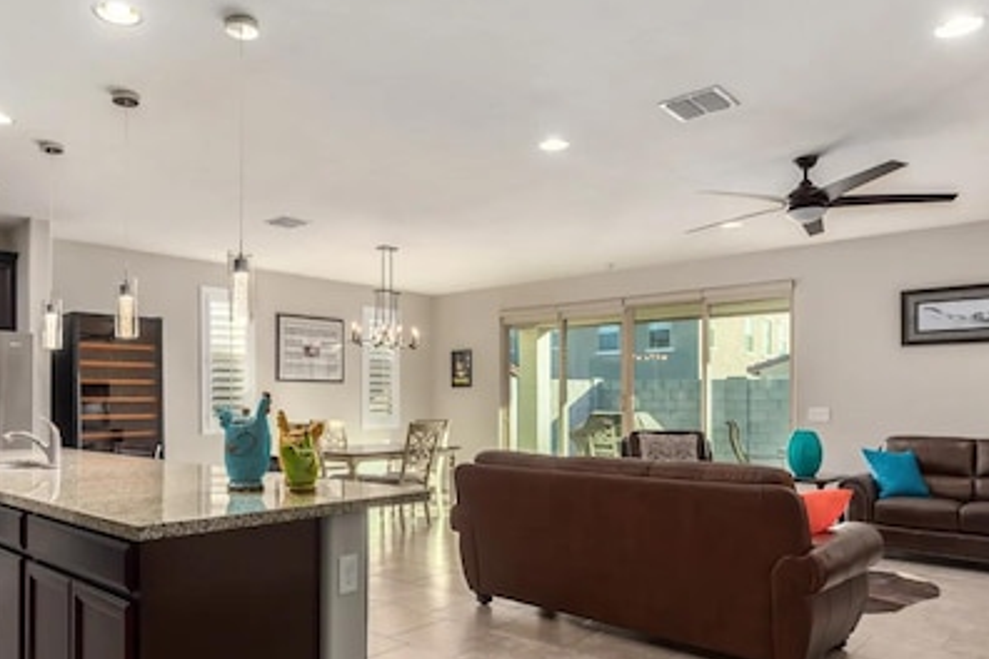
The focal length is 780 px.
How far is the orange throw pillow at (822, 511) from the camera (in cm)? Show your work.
Endpoints: (799, 495), (852, 495)
True size ≈ 25.0 cm
Size in pixels = 852 - 799 = 53 px
Depth = focal length · true size / size in pixels = 780 · 25.0 / 53 = 367.9 cm
